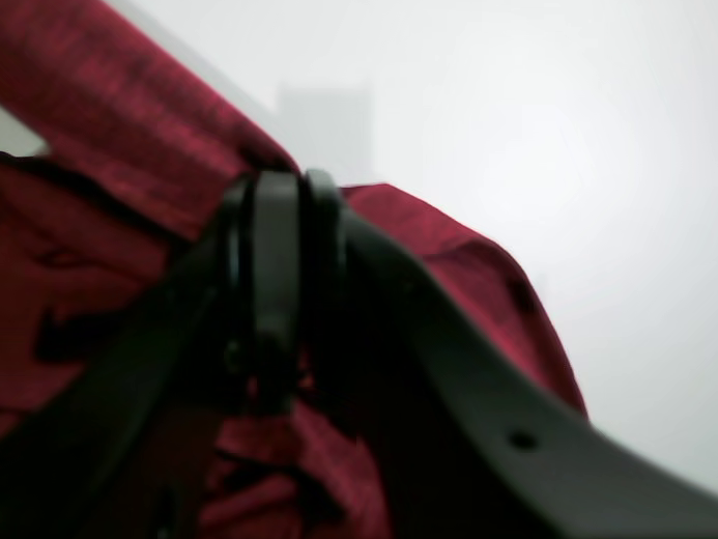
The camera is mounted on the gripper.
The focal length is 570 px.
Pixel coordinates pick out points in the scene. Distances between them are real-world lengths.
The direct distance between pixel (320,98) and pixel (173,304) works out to 15.9 centimetres.
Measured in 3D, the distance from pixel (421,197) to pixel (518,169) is 4.5 centimetres.
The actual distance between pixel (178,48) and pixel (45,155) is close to 6.5 centimetres.
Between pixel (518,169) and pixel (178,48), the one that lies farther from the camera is pixel (518,169).
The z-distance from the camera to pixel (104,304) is 17.7 centimetres.
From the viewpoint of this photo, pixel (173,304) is 8.1 centimetres away.
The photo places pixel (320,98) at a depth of 22.2 centimetres.
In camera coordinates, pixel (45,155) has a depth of 17.2 centimetres.
